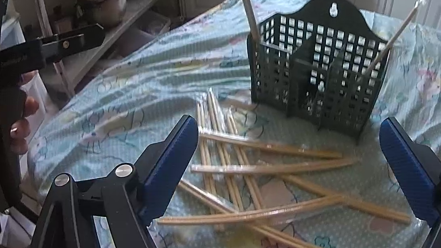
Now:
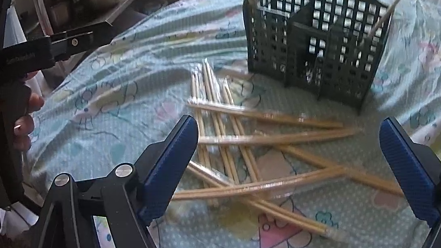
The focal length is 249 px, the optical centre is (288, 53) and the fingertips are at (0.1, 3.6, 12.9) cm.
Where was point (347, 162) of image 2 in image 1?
[345, 191]
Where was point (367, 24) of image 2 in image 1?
[367, 58]
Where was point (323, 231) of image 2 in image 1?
out of view
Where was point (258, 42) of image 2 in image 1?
[261, 74]
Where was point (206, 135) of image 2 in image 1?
[212, 164]
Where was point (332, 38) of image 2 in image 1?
[333, 72]
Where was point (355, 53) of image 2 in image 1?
[354, 86]
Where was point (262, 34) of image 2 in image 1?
[265, 67]
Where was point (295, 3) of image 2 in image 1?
[297, 36]
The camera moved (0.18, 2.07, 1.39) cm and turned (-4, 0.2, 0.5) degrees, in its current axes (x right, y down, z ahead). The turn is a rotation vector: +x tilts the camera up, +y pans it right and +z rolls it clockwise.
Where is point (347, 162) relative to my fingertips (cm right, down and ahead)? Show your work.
Same point in image 1: (345, 191)
Lens distortion: too large to triangulate
Depth ≈ 24.2 cm
Right of the camera ≈ 6.3 cm
Down from the camera ≈ 11.6 cm
Offset = (right, down, depth) − fingertips = (6.3, 11.6, 24.2) − (0.1, 3.6, 12.9) = (6.2, 8.0, 11.3) cm
Would the fingertips close on that exact spot? no
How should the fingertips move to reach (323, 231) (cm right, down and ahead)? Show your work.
Same point in image 1: out of view, so can't triangulate
Depth ≈ 17.2 cm
Right of the camera ≈ 3.0 cm
Down from the camera ≈ 15.3 cm
Offset = (right, down, depth) − fingertips = (3.0, 15.3, 17.2) − (0.1, 3.6, 12.9) = (2.9, 11.7, 4.3) cm
Would the fingertips close on that exact spot? no
